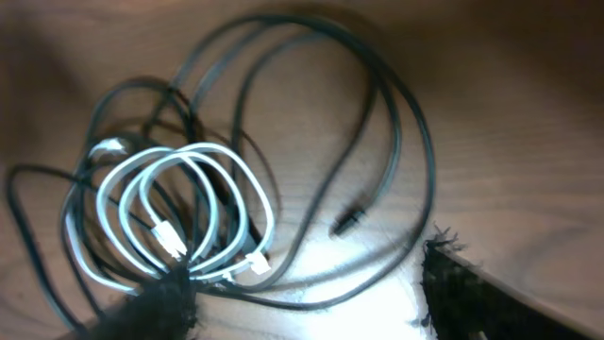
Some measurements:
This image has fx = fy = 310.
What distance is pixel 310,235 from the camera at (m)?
0.215 meters
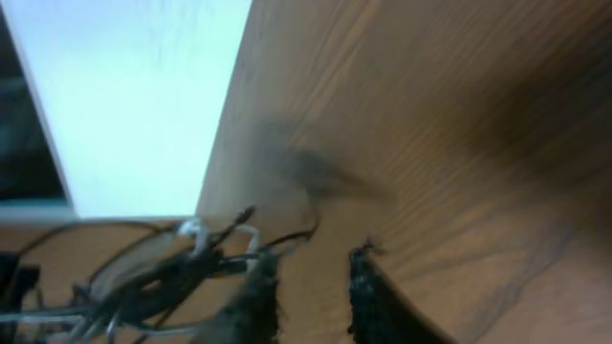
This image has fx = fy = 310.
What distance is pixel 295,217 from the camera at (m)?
0.335 meters
